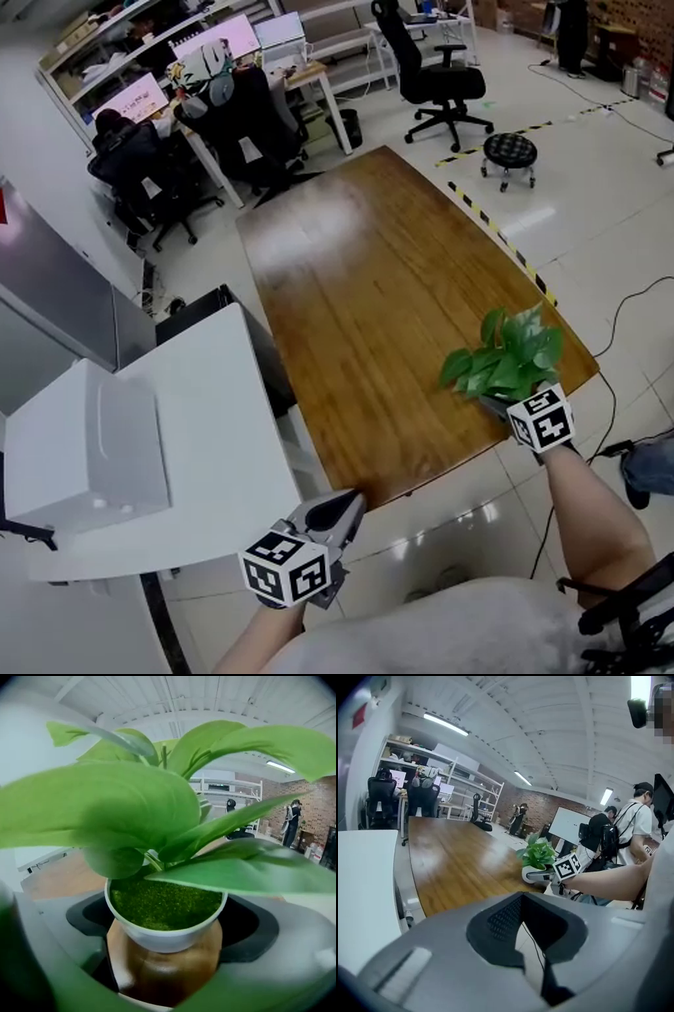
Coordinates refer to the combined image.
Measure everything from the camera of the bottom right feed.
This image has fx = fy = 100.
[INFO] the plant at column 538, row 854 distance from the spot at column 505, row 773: 5.04 m
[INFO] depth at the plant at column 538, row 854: 0.37 m
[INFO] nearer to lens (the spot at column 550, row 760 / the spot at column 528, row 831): the spot at column 550, row 760
